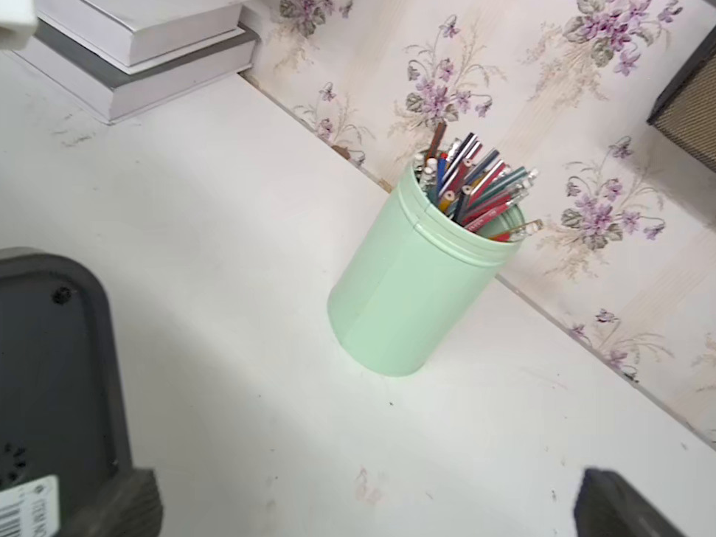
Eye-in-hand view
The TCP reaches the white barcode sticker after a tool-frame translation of 94 millimetres to the left, 39 millimetres down and 21 millimetres forward.
